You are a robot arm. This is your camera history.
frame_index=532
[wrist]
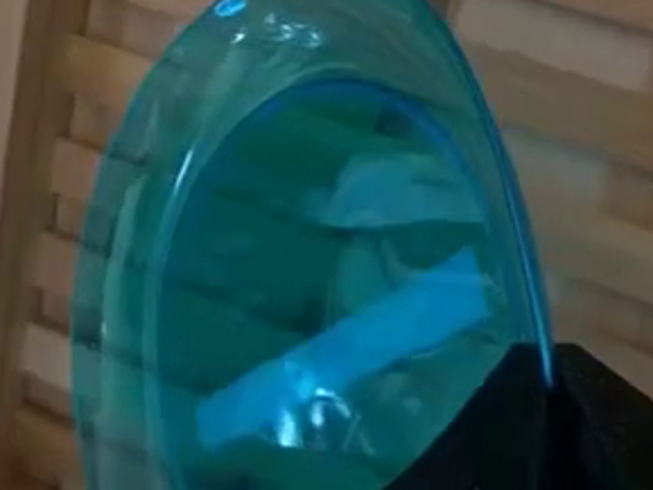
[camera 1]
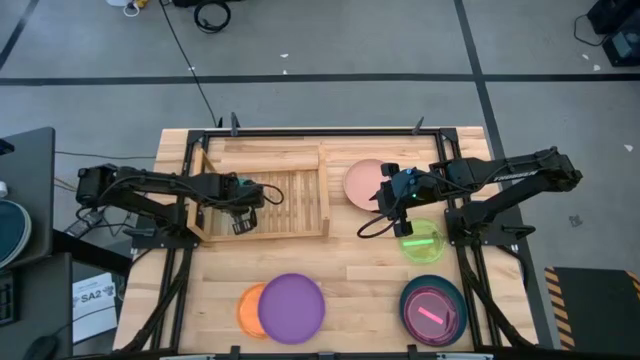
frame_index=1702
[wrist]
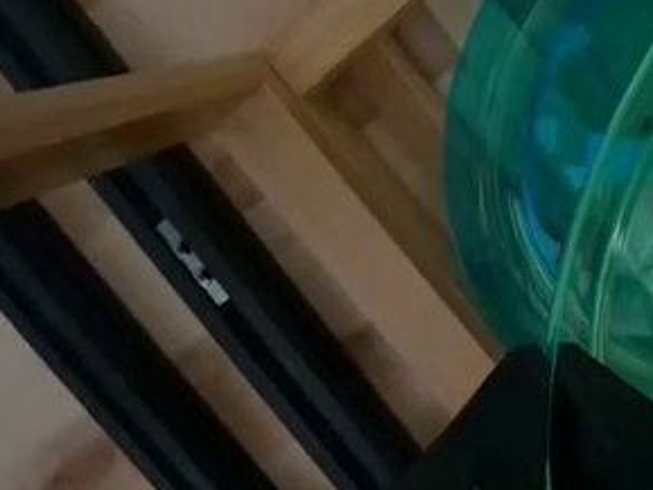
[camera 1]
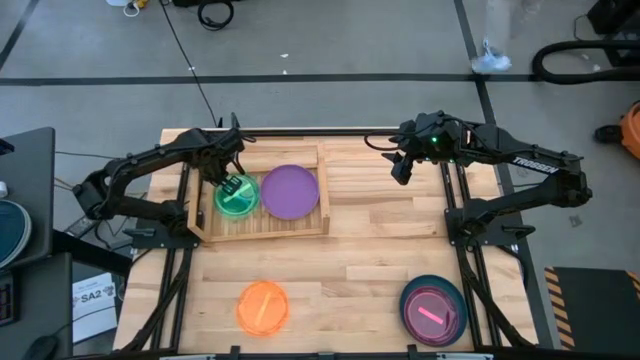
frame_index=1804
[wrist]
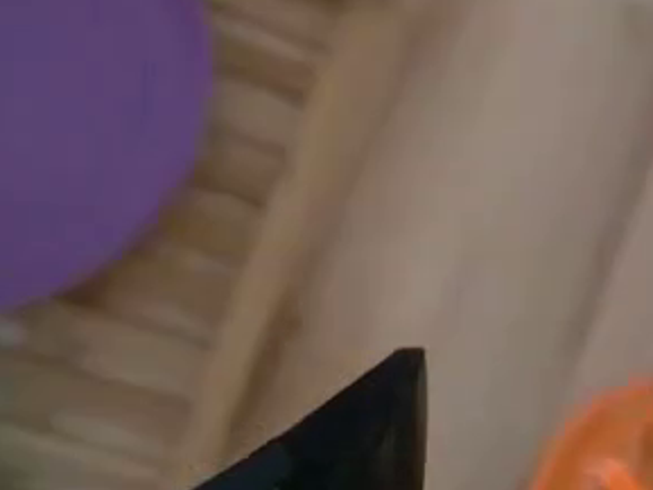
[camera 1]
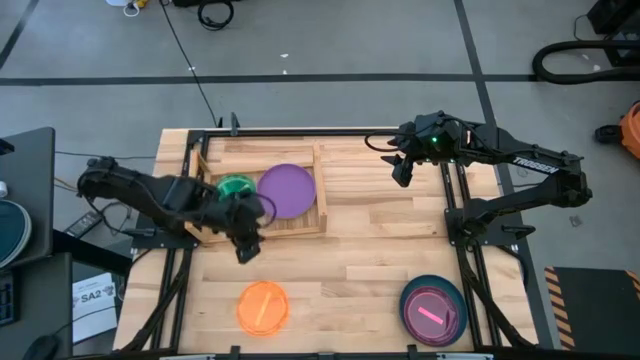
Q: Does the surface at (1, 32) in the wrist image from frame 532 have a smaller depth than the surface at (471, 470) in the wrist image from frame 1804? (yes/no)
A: yes
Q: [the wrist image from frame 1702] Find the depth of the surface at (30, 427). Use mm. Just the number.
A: 280
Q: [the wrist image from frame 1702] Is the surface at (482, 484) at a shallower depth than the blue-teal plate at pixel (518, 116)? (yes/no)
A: yes
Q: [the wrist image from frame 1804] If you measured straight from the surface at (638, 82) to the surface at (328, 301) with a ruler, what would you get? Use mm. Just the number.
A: 198
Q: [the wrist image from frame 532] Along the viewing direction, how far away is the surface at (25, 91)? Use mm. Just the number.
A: 204
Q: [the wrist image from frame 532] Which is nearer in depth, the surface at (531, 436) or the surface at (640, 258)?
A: surface at (531, 436)
